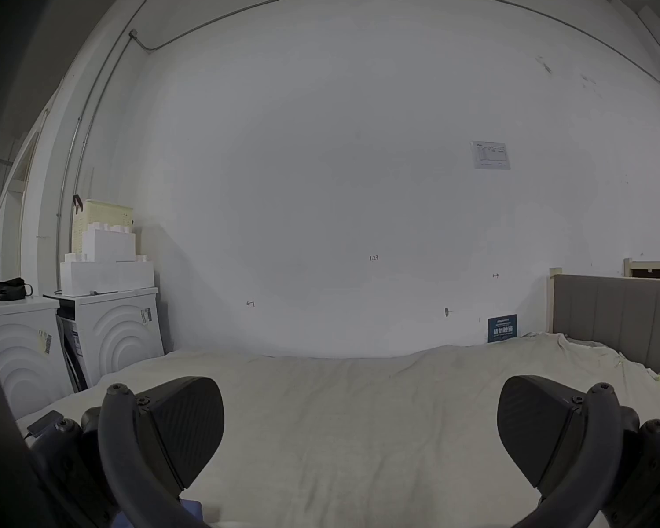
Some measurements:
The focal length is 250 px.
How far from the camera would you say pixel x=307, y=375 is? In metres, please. around 0.925 m
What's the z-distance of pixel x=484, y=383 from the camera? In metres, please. around 0.644 m
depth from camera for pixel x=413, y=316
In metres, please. around 1.113 m
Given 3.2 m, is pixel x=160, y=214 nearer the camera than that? yes
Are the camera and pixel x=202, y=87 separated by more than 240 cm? no
